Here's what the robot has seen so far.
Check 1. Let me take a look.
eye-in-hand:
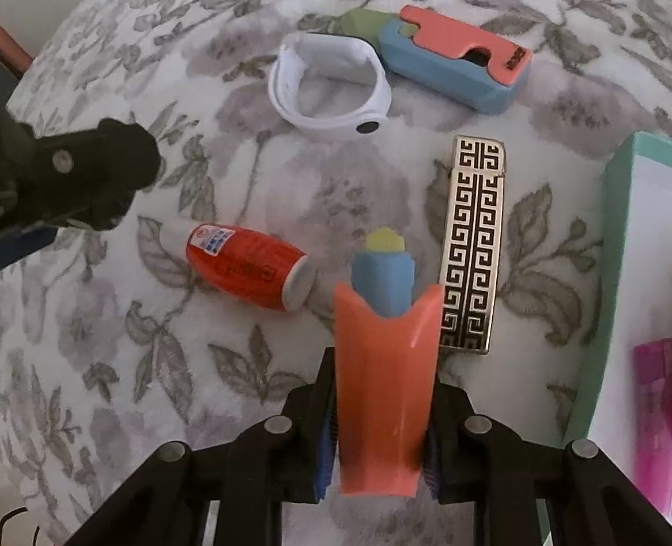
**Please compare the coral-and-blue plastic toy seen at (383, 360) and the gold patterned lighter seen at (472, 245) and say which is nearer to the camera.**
coral-and-blue plastic toy

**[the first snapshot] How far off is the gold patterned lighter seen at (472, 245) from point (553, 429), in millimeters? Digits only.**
76

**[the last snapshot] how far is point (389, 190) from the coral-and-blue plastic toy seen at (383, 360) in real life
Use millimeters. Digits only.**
85

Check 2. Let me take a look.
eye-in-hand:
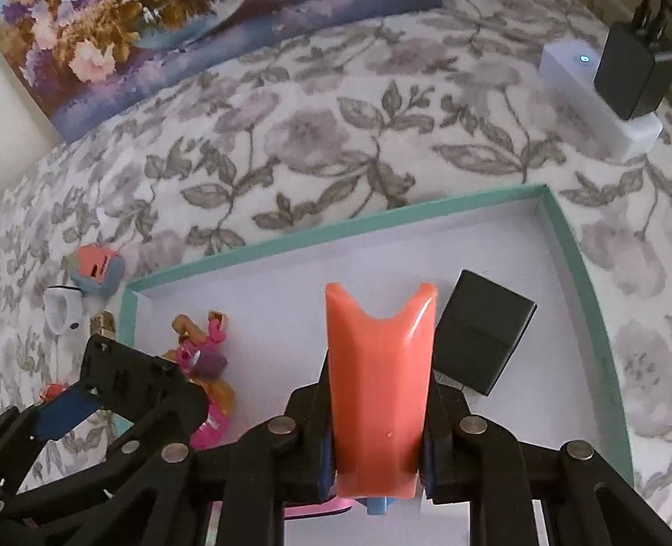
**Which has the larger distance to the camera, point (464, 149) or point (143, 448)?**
point (464, 149)

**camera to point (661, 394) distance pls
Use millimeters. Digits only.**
132

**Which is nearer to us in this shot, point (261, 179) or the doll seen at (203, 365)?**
doll seen at (203, 365)

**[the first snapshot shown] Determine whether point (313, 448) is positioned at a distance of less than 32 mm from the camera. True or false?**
False

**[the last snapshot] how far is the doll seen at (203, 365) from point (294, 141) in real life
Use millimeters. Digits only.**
182

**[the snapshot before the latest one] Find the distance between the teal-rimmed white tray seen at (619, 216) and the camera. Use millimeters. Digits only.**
91

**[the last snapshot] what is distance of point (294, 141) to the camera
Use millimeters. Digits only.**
270

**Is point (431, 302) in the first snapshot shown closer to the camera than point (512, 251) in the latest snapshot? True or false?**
True

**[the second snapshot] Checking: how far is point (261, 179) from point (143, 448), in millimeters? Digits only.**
214

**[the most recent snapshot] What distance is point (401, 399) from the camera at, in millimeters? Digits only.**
73

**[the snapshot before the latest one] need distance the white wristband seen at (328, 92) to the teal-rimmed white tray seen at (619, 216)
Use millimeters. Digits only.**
141

